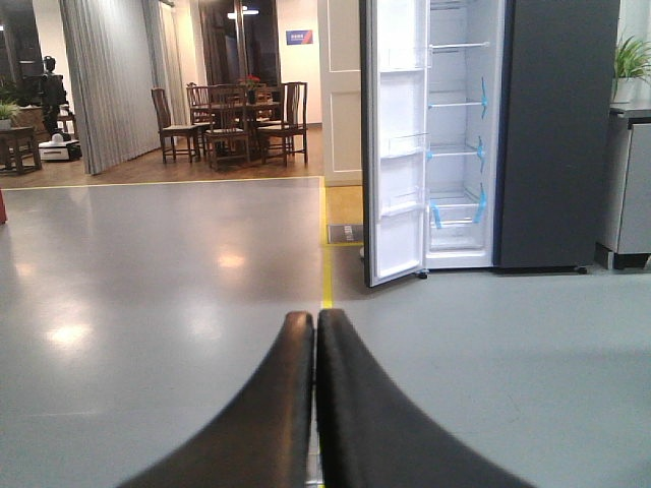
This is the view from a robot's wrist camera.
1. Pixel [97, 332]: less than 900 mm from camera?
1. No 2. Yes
1
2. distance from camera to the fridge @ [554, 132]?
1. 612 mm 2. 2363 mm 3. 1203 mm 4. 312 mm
2
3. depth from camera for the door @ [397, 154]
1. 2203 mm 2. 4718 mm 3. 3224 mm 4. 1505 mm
1
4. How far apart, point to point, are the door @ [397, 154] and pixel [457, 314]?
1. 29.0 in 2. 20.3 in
1
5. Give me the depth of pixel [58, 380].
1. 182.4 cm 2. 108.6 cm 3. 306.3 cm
1
